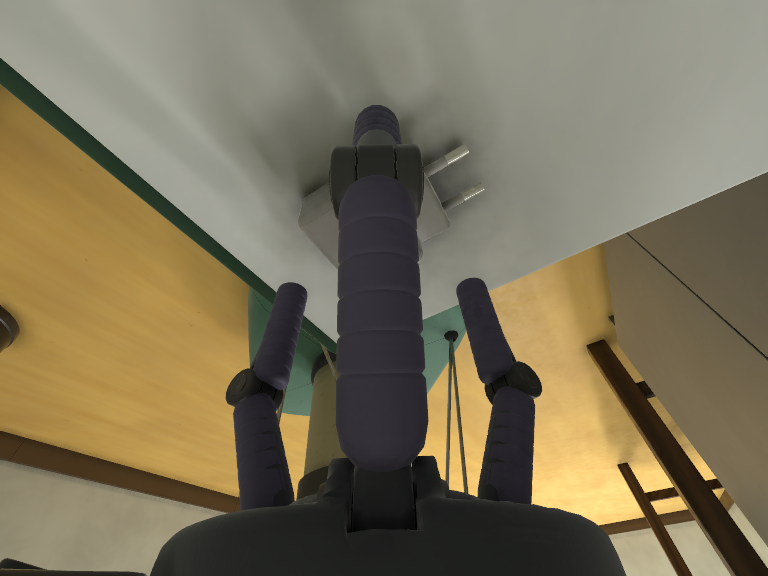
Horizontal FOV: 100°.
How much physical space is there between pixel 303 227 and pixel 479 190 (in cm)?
7.8

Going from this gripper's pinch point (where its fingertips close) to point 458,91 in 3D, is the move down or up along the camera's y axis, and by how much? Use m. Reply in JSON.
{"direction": "up", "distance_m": 0.065}

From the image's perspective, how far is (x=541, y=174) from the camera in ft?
0.502

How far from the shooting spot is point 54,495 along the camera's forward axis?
1206mm

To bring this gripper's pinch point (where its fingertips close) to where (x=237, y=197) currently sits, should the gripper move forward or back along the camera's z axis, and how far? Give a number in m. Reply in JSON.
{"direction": "forward", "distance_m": 0.019}

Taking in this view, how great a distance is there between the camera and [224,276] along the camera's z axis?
0.750 m

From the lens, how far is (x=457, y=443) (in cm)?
149.8

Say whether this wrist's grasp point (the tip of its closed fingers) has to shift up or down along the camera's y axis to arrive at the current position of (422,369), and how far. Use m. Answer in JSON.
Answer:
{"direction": "down", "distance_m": 0.025}

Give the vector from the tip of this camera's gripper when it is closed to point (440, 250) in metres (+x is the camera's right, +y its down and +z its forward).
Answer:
(0.033, -0.008, 0.047)

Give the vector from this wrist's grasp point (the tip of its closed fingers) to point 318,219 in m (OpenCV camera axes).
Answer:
(-0.026, -0.016, 0.002)

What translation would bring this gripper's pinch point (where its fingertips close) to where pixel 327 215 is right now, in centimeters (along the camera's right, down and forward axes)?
(-2.2, -1.7, 0.1)

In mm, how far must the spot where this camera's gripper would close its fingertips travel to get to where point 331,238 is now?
25

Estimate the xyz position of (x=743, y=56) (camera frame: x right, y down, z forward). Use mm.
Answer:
(139, -90, 126)

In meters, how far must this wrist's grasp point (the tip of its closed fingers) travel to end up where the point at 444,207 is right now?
0.040

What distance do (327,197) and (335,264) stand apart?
0.032m

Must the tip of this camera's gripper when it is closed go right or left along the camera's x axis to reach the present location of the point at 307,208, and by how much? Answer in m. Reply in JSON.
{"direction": "left", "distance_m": 0.031}

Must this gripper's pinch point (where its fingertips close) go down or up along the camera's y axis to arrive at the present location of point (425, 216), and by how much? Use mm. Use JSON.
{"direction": "up", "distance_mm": 19}

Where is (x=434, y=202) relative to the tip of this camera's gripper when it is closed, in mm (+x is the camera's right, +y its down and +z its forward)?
(23, -24, 6)

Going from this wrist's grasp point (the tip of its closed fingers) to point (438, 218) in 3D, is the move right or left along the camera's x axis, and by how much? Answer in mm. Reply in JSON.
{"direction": "right", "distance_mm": 25}

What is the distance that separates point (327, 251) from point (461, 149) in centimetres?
7.0
